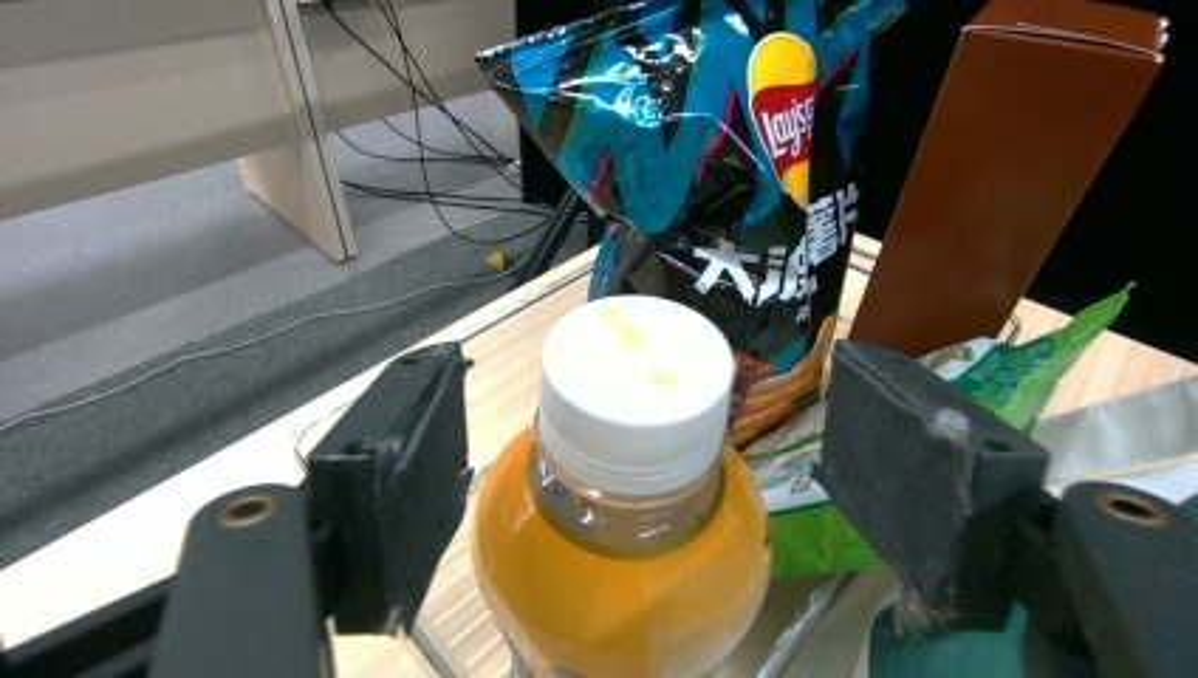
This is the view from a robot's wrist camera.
| depth at the tall brown box (cm) | 17 |
| width (the white cap) (cm) | 2 |
| Euclidean the tall brown box at pixel column 1055, row 63–the white cap at pixel column 634, row 357 (cm) | 17 |
| the white cap depth value (cm) | 8 |
